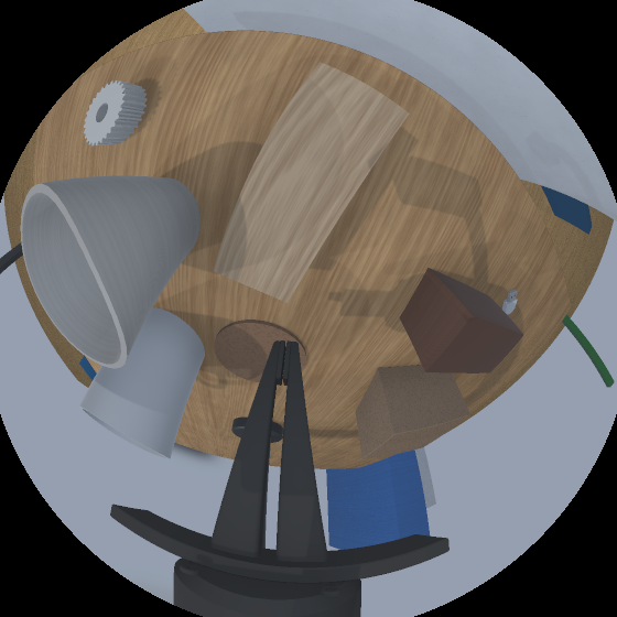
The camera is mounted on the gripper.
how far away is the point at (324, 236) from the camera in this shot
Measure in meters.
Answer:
The depth is 0.079 meters.
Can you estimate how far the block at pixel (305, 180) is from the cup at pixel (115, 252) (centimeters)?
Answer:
6.9 centimeters or so.
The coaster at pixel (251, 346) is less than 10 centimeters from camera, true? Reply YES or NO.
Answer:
NO
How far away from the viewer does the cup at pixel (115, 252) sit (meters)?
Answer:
The depth is 0.039 meters.
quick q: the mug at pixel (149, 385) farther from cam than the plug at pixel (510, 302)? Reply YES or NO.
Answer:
NO
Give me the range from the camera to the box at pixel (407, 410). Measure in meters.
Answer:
I'd estimate 0.158 meters.
